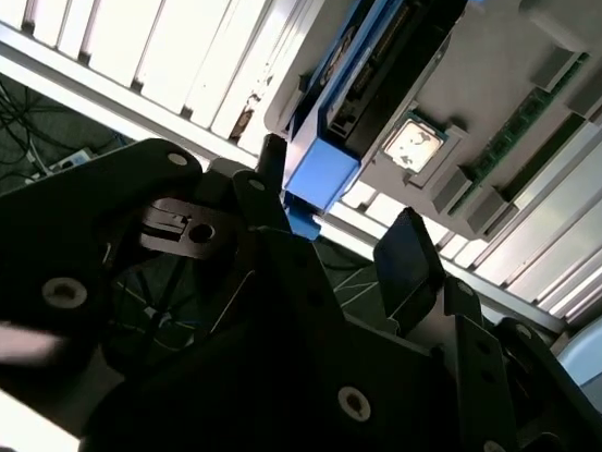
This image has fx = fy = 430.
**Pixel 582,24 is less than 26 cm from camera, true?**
yes

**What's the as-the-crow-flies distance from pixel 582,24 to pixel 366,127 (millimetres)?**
around 86 mm

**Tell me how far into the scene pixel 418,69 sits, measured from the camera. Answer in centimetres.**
around 16 cm

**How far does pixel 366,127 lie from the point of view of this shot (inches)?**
around 7 in

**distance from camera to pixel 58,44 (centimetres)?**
around 30 cm

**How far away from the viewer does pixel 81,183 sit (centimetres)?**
around 8 cm

